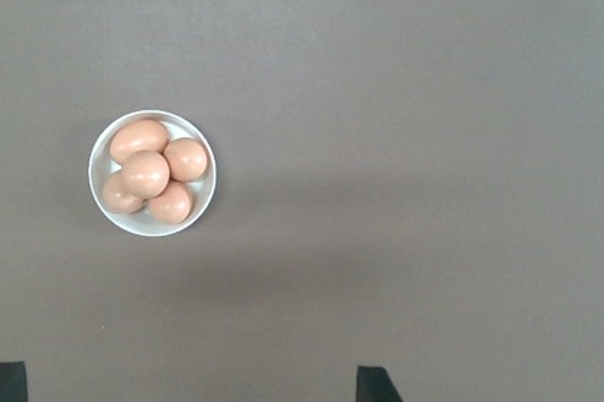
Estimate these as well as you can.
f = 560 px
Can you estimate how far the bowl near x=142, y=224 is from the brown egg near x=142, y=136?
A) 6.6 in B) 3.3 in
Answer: B
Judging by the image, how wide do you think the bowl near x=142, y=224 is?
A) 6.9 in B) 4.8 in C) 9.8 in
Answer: B
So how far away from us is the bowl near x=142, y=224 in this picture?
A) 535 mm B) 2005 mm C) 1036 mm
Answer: A
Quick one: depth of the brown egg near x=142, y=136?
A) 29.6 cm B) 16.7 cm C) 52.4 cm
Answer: C
